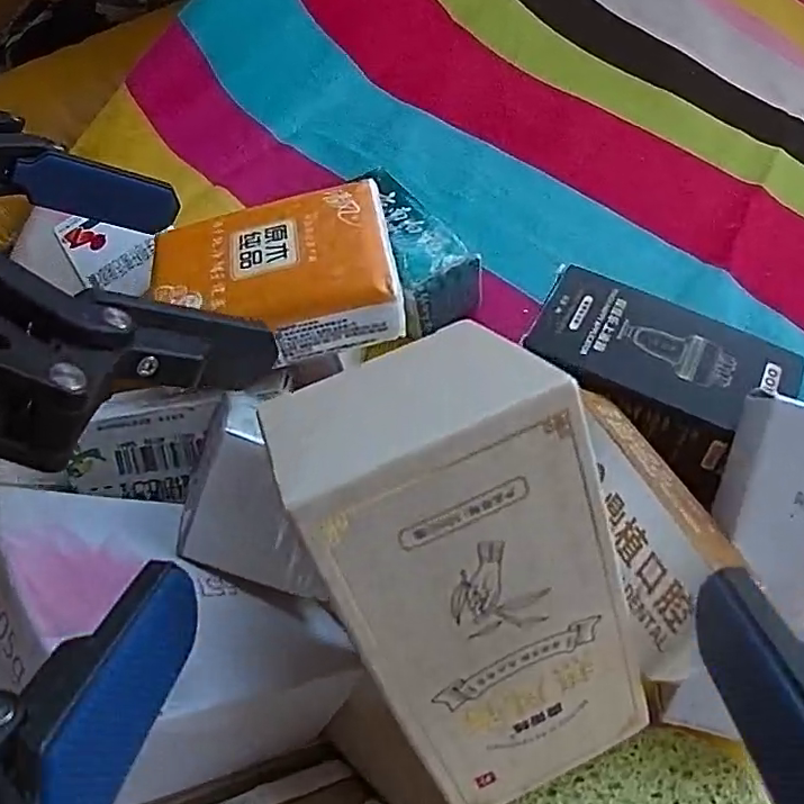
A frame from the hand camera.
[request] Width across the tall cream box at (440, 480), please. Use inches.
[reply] Around 1.9 inches
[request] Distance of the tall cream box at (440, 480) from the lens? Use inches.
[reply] Around 4.2 inches
